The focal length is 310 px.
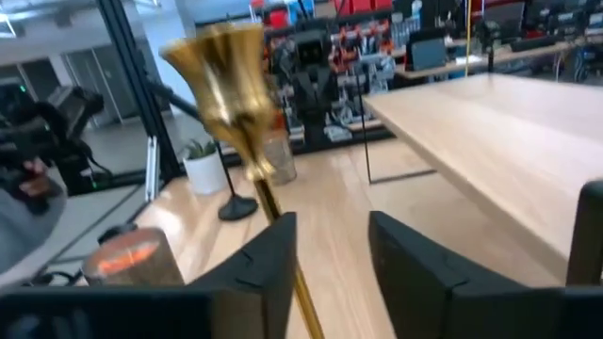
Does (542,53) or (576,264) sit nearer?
(576,264)

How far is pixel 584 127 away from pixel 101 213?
2.477ft

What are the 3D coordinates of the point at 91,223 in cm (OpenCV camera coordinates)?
(-41.0, 10.3, 58.7)

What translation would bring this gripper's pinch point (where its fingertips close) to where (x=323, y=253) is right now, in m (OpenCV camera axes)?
(0.015, 0.083, 0.264)

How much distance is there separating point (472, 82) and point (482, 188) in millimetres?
325

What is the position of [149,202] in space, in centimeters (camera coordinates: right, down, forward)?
(-31.9, 6.7, 63.0)

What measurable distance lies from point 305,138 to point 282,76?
224mm

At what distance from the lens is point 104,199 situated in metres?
0.705

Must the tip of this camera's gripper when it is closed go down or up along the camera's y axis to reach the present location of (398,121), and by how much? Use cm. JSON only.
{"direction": "up", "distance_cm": 7.0}

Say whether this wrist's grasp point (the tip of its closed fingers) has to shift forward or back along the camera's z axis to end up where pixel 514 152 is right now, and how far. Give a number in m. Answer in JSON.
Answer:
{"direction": "forward", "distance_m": 0.089}

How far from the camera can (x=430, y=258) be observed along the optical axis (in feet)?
0.228

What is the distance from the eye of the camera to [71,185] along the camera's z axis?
738 millimetres

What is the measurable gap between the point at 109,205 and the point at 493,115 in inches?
28.34

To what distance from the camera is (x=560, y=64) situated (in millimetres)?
2415

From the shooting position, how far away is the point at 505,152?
201mm

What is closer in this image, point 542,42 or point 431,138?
point 431,138

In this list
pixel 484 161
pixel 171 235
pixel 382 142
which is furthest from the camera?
pixel 382 142

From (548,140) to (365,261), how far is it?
21.3 cm

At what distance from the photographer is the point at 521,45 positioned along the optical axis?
214.2 centimetres

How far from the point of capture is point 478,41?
7.838 feet

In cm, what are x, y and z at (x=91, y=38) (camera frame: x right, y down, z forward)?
(-259.4, -163.1, 370.8)

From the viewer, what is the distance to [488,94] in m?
0.343

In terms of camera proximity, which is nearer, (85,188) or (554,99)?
(554,99)

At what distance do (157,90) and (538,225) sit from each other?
2.300ft

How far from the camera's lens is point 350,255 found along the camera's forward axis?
0.361 meters

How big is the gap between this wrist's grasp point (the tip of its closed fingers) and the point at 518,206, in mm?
100

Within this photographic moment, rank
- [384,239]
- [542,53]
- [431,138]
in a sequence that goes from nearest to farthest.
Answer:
[384,239] → [431,138] → [542,53]
